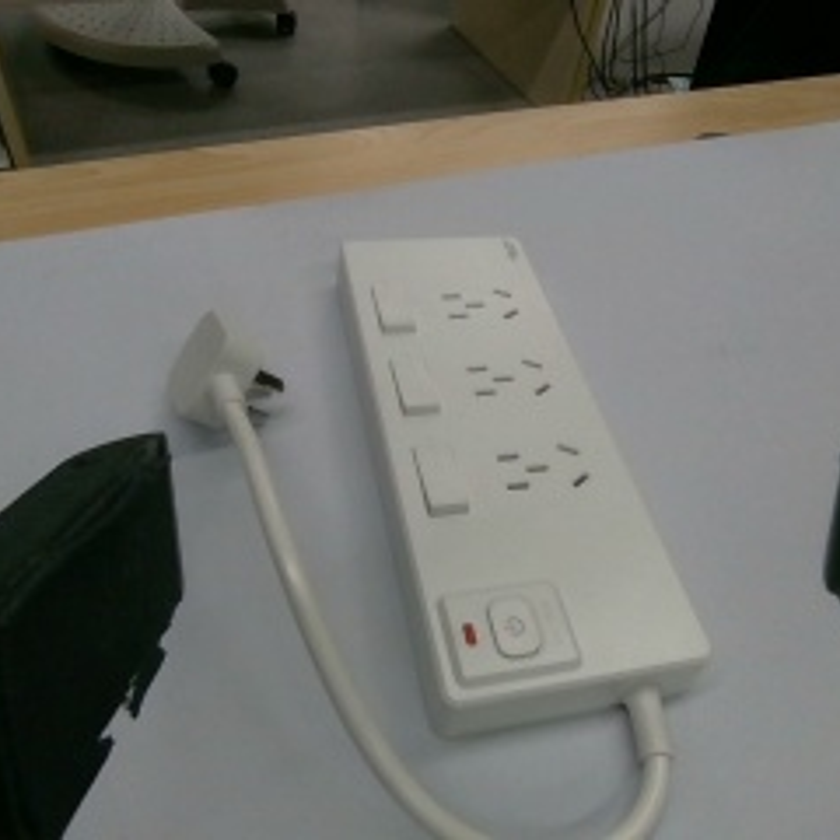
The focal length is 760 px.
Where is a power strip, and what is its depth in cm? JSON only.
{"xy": [554, 621], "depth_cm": 22.9}
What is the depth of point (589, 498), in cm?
26.4
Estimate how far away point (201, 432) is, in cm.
29.4
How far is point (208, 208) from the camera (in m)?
0.423
